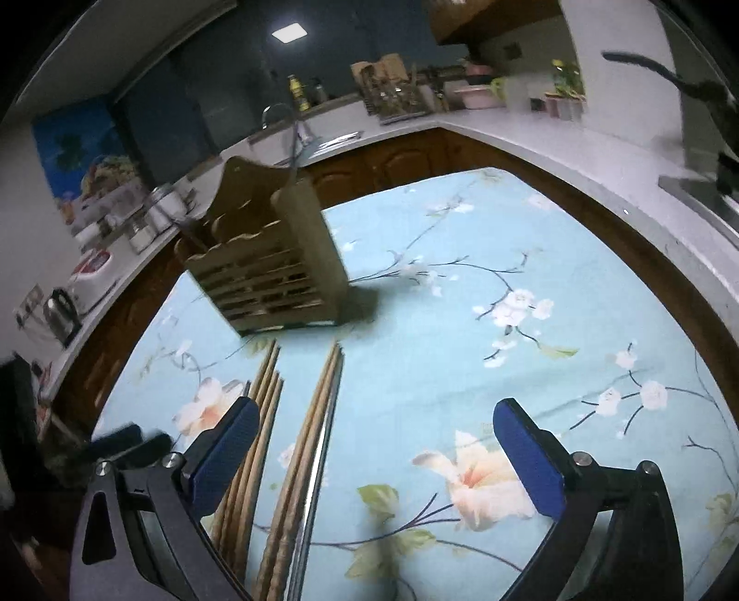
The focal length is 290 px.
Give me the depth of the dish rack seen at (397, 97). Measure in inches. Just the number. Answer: 45.3
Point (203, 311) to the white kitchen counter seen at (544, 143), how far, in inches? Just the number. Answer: 27.1
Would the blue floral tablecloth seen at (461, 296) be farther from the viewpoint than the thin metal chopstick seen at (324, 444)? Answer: Yep
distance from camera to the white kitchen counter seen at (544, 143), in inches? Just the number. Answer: 15.7
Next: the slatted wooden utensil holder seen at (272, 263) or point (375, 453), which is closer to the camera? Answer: point (375, 453)
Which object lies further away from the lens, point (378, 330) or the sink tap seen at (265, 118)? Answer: sink tap seen at (265, 118)
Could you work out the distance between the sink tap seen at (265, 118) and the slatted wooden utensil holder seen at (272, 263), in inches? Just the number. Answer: 59.8
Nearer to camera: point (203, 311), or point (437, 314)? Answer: point (437, 314)
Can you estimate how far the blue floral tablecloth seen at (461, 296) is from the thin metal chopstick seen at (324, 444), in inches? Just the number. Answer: 6.7
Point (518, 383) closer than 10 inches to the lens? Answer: Yep
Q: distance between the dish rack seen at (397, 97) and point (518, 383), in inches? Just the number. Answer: 60.3
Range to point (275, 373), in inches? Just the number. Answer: 9.9
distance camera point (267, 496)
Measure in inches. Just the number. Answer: 6.4
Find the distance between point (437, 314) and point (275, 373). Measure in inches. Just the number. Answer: 6.2
